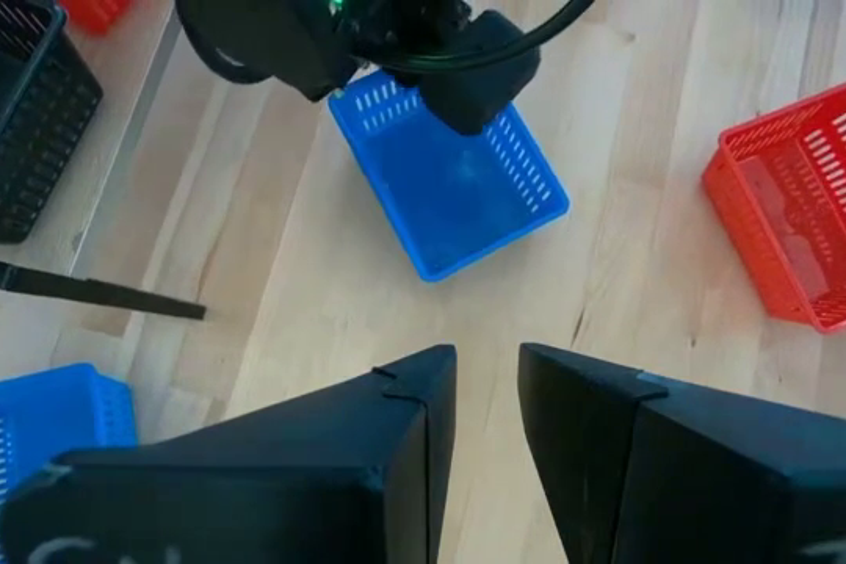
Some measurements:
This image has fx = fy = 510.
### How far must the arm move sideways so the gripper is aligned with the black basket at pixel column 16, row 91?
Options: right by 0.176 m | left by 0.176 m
left by 0.176 m

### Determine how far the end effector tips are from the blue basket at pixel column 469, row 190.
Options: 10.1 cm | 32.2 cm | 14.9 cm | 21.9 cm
32.2 cm

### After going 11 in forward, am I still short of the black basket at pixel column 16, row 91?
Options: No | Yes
No

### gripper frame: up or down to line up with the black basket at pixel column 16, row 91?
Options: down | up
up

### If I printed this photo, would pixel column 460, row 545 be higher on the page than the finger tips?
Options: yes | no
no

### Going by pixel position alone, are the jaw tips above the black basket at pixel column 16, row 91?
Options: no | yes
no

